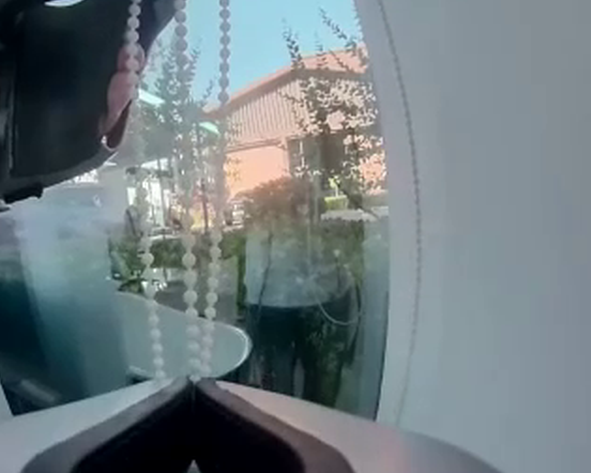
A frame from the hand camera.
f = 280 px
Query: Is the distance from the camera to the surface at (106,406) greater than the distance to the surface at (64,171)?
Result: nope
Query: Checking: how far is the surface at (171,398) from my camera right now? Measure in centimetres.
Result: 8.0 centimeters or so.
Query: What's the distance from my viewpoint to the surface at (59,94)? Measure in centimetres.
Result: 8.0 centimeters from the camera.
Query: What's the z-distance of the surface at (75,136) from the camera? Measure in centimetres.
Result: Estimated at 9.2 centimeters.
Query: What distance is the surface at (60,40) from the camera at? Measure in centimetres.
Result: It's about 7.4 centimeters away.
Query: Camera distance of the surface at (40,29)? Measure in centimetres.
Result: The surface at (40,29) sits about 6.8 centimeters away.
